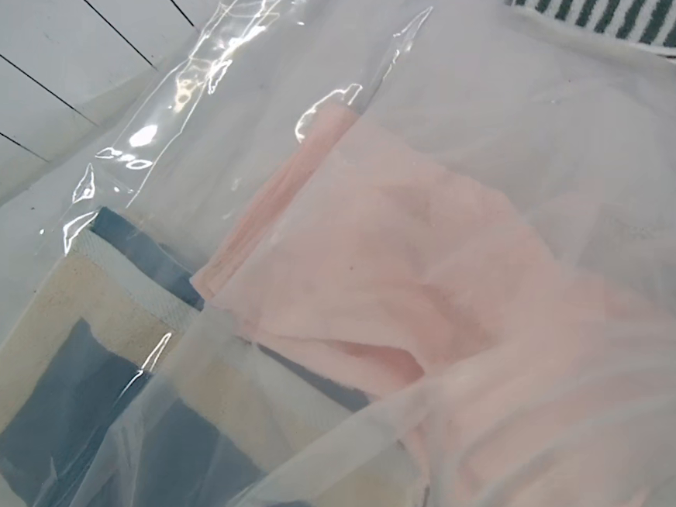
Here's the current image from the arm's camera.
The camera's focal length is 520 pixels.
Tell me the distance between the camera and the pink towel @ (387,241). Answer in millimeters. Just the number.

349

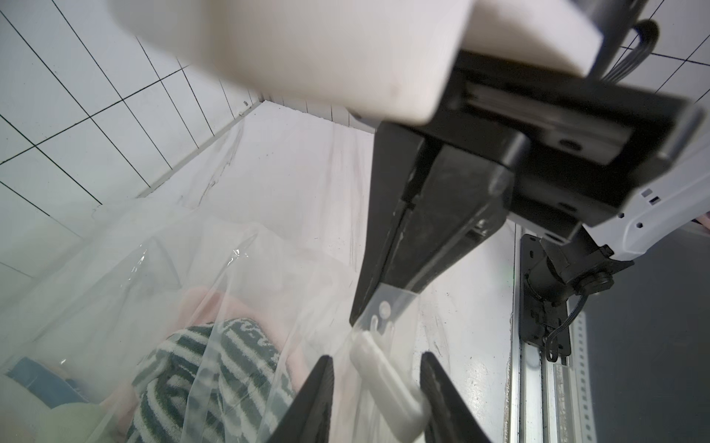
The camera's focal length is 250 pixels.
Tell me the distance between the camera and the spot at (242,274). Answer in millimeters. Just the number.

399

